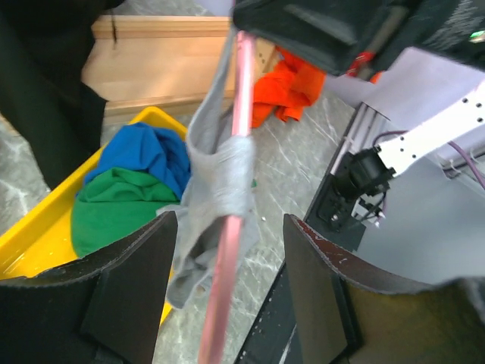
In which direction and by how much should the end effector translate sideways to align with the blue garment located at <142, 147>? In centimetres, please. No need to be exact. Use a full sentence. Measured sideways from the fingers, the position of the blue garment located at <142, 147> is 15 centimetres left.
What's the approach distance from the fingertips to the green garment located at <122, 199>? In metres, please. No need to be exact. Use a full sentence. For the fingertips to be even with the green garment located at <122, 199>, the arm must advance 0.18 metres.
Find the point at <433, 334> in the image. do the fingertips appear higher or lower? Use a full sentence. The fingertips are higher in the image.
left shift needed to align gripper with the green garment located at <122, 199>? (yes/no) Yes.
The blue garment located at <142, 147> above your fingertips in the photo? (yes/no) Yes.
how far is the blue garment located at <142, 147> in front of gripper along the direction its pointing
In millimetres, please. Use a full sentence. Ignoring sideways offset, the blue garment located at <142, 147> is ahead of the fingertips along the approach axis by 257 millimetres.
